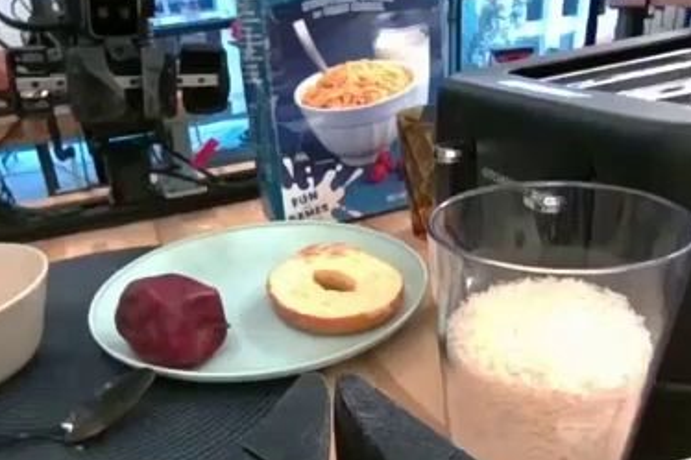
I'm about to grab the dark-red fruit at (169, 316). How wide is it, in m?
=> The dark-red fruit at (169, 316): about 0.071 metres.
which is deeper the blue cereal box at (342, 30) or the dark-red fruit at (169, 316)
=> The blue cereal box lies farther out.
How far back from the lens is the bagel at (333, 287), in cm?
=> The depth is 43.6 centimetres.
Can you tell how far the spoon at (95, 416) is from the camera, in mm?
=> 345 millimetres or so.
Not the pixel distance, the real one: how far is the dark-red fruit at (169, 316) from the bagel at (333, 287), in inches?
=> Approximately 4.9 inches.
